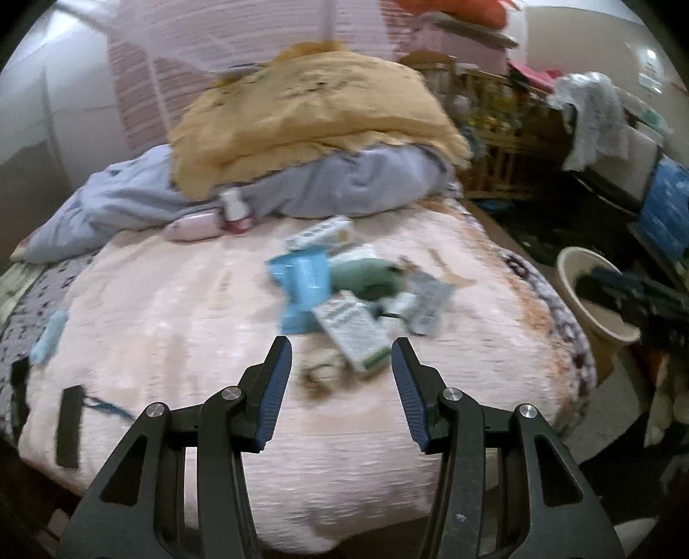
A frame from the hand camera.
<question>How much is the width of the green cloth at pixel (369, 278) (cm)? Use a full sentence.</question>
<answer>Measured across, the green cloth at pixel (369, 278) comes to 5.8 centimeters.</answer>
